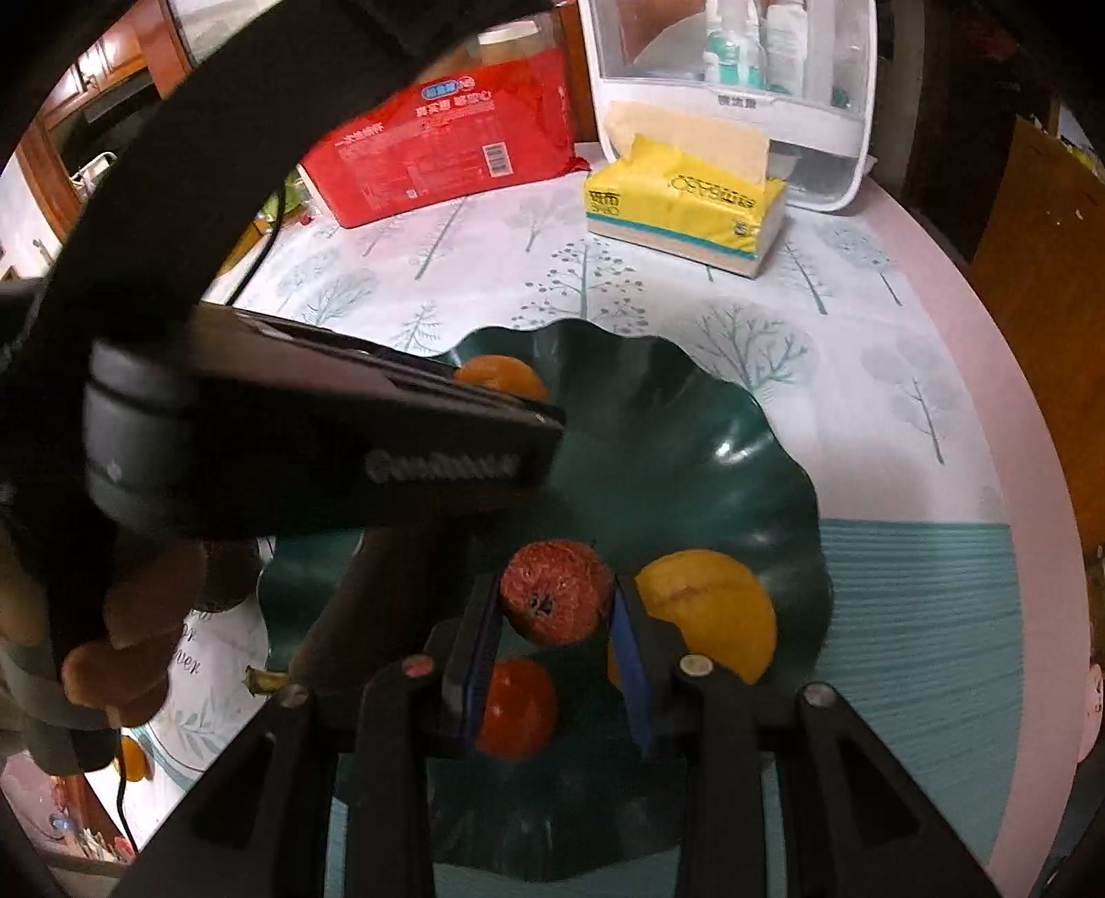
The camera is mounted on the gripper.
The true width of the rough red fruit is 0.031 metres.
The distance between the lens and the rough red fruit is 0.105 metres.
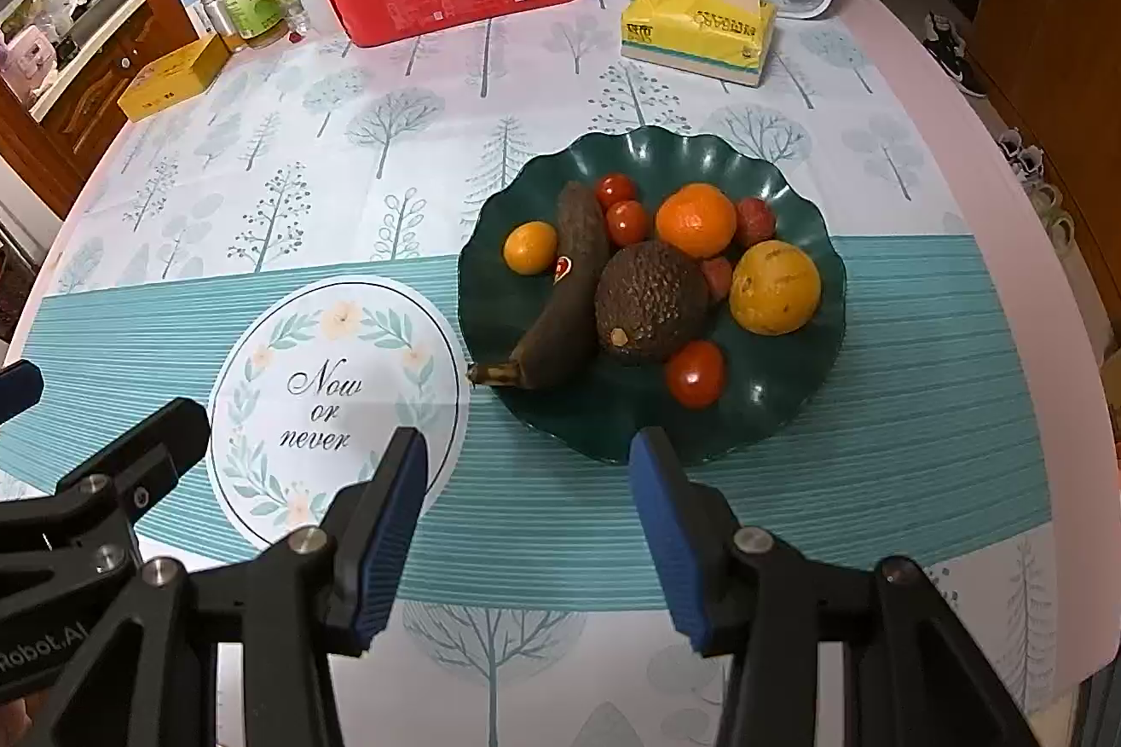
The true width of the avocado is 0.060 metres.
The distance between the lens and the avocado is 0.246 metres.
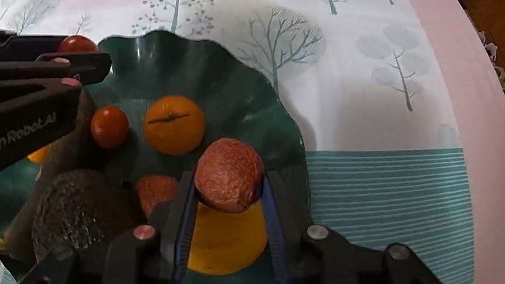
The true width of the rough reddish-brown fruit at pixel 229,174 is 0.027 metres.
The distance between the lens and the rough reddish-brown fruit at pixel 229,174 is 0.103 metres.
